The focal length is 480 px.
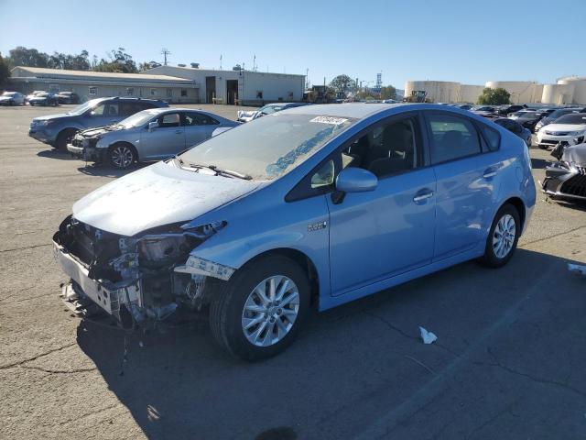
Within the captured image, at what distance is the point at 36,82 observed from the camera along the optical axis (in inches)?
2506

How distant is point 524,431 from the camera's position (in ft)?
9.16

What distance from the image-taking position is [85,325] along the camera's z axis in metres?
3.92

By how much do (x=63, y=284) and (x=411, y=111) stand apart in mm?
3379

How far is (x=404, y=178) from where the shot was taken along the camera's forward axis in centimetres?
415

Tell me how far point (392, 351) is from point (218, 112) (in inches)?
1783

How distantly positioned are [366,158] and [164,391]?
245cm

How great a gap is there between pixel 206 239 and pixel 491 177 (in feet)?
10.4

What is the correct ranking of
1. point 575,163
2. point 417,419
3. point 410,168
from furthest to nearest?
point 575,163, point 410,168, point 417,419

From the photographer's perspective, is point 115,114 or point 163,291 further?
point 115,114

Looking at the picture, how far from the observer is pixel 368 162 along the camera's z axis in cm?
416

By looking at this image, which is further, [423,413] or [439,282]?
[439,282]

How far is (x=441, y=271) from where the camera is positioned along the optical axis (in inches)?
208

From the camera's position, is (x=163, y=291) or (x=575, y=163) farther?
(x=575, y=163)

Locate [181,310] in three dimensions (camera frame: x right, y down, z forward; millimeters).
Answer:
(-753, 611, 3279)

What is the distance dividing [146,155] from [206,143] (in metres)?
8.31

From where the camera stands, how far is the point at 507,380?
3.28 m

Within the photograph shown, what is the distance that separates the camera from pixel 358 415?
2.91 metres

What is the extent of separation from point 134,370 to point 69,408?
0.49 metres

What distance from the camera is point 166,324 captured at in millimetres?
3217

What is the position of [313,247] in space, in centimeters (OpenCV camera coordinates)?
(15, 20, 353)

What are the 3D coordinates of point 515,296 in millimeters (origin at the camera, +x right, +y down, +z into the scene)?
(2138, 736, 4664)

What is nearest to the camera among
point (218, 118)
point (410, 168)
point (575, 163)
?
point (410, 168)
